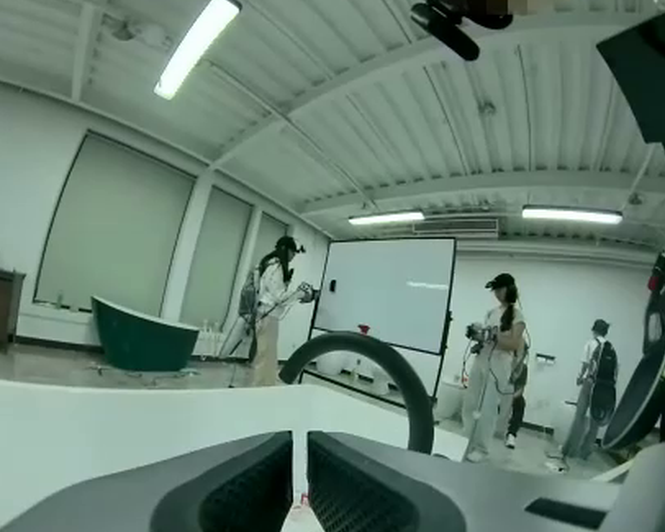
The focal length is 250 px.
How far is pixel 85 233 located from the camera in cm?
248.2

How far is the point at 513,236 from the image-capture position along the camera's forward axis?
4.72 metres

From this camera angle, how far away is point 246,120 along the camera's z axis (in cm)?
314.4

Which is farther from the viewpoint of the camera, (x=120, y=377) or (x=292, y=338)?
(x=292, y=338)

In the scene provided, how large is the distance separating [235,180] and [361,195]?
2.25m

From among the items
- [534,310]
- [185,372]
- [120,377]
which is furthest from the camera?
[534,310]

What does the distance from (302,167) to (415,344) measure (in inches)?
128.74

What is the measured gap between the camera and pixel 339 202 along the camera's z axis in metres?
4.72

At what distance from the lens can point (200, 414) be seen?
2.628 ft

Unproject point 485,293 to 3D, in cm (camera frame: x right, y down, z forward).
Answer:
(320.1, 48.2, 482.1)

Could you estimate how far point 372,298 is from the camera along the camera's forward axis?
105.09 inches

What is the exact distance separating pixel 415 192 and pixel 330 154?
1.51 meters

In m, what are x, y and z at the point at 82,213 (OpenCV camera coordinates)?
(-3.316, -0.890, 2.443)

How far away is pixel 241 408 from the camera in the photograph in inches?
37.46

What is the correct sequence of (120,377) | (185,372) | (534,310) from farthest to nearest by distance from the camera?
(534,310), (185,372), (120,377)

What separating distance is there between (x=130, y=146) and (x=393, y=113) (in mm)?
3634

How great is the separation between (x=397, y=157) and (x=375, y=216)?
1155mm

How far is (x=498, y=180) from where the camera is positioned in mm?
3511

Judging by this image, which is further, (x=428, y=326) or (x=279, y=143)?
(x=279, y=143)

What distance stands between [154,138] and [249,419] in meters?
4.14

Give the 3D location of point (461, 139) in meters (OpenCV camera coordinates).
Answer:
(1.727, -1.733, 3.132)

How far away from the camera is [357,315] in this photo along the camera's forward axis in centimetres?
267.7

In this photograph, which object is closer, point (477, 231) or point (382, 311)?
point (382, 311)
